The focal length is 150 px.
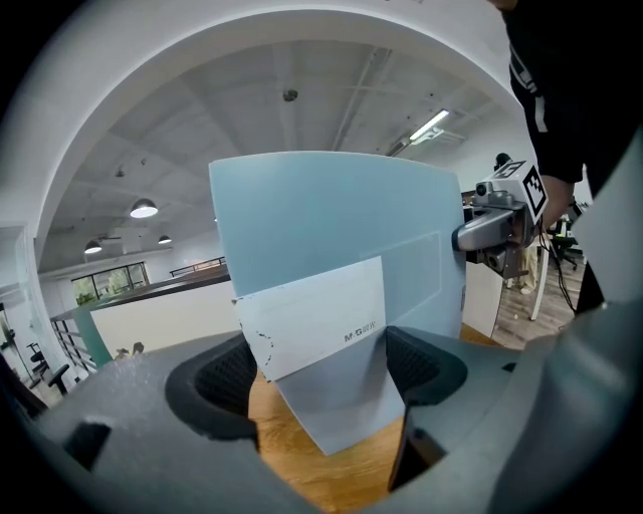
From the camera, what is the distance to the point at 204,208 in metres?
4.591

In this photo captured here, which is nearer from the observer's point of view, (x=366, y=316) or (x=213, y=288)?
(x=366, y=316)

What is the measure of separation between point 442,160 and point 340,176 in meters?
5.619

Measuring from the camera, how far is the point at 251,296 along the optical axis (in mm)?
62

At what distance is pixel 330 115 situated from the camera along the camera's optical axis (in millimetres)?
2545

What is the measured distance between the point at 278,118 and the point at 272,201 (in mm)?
3646

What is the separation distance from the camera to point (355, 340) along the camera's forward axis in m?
0.081

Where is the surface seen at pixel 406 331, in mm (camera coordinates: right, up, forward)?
(47, -43, 71)

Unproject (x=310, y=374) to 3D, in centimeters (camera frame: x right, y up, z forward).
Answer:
(-0.5, -6.6, 7.0)

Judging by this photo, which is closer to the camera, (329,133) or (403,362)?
(403,362)

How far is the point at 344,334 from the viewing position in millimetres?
79

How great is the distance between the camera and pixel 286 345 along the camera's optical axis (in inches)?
2.62

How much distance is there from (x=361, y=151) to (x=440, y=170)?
521.7 cm

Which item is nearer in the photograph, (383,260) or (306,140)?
(383,260)

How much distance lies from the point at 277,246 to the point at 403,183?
0.302ft

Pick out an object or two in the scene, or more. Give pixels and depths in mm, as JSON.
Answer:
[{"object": "white label", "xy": [316, 321], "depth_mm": 73}]

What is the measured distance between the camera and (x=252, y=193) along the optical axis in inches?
2.41

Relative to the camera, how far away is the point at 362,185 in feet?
0.263
